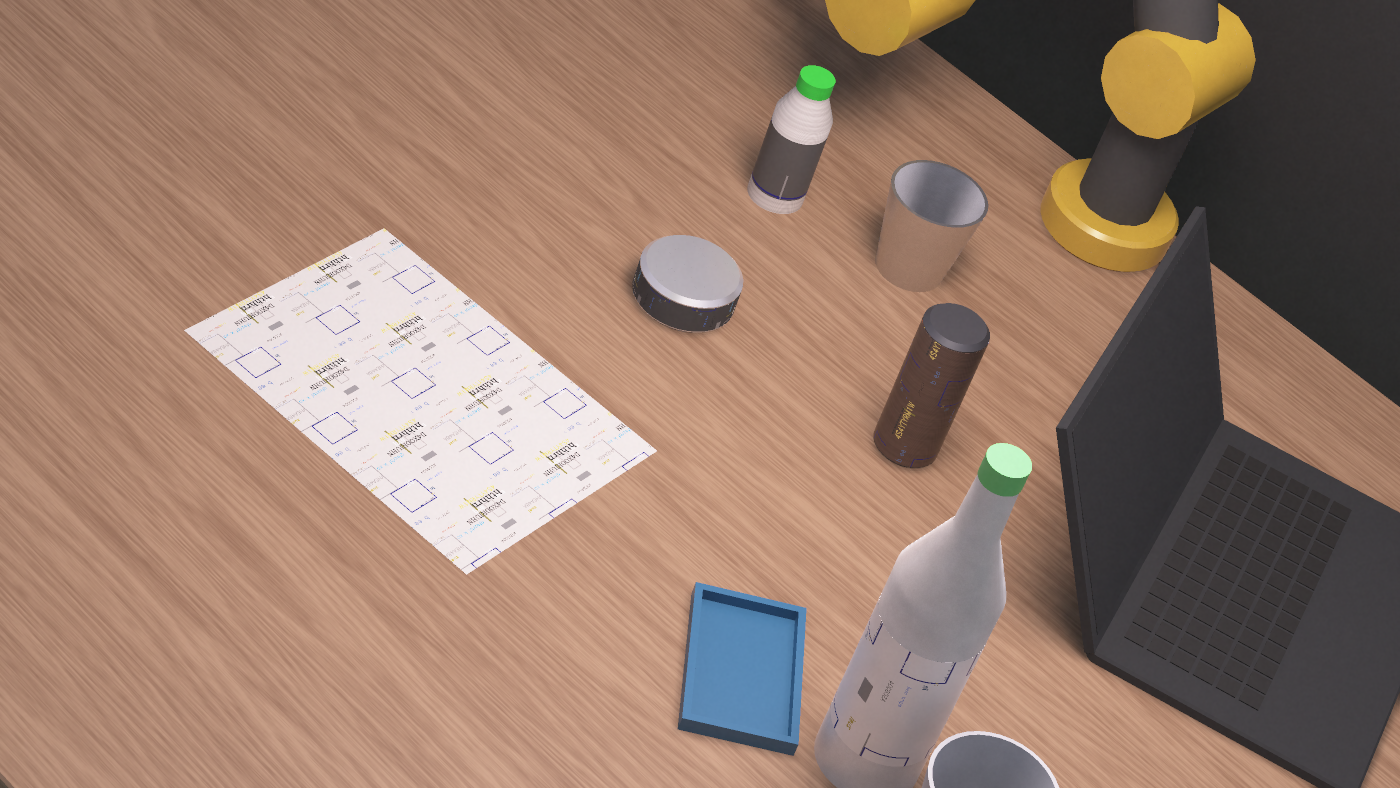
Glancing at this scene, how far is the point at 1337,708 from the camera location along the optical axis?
2.038m

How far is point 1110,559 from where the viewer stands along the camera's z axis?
202.5cm

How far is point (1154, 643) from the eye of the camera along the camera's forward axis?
2036 millimetres

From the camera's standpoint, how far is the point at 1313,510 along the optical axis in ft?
7.193

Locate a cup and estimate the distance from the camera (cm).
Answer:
(927, 223), 221.7 cm

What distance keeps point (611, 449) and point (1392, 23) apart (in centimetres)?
79.9

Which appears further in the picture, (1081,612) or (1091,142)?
(1091,142)

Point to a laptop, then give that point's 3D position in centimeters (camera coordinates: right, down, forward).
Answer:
(1225, 547), at (41.1, 12.0, 213.4)

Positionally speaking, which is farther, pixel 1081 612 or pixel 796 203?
pixel 796 203

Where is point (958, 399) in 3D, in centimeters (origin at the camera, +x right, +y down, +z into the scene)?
(19.7, 0.4, 207.7)

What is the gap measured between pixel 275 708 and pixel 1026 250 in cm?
86.3

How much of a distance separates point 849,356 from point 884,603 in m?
0.451

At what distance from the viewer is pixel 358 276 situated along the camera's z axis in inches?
83.34

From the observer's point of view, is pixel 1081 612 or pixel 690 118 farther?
pixel 690 118

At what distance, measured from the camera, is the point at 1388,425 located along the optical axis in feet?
7.604

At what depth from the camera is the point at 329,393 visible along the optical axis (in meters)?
2.017

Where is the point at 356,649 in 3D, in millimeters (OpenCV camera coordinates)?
(-233, 173, 1850)

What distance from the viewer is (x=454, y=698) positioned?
1841 millimetres

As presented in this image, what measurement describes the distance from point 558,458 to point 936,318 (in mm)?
302
